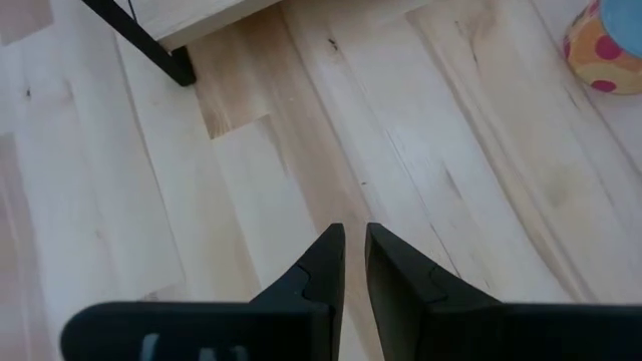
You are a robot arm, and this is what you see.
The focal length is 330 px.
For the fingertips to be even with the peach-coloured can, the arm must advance 9.4 cm.
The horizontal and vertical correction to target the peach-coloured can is 14.1 cm right and 6.0 cm up.
